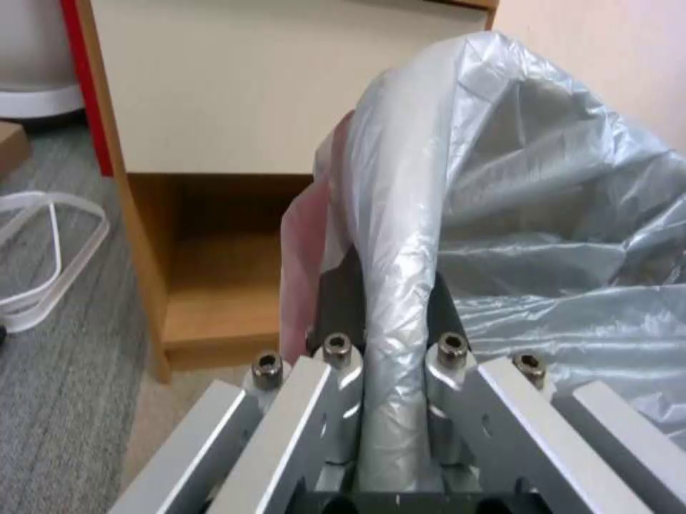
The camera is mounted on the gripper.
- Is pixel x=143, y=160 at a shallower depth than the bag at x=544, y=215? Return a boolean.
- False
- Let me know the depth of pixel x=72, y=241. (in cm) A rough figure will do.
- Around 68 cm
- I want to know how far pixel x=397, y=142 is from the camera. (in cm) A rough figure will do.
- Around 10 cm
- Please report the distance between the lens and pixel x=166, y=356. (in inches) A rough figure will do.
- Around 20 in
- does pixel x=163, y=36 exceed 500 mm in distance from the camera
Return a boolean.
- False
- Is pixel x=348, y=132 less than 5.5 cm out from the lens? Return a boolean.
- False
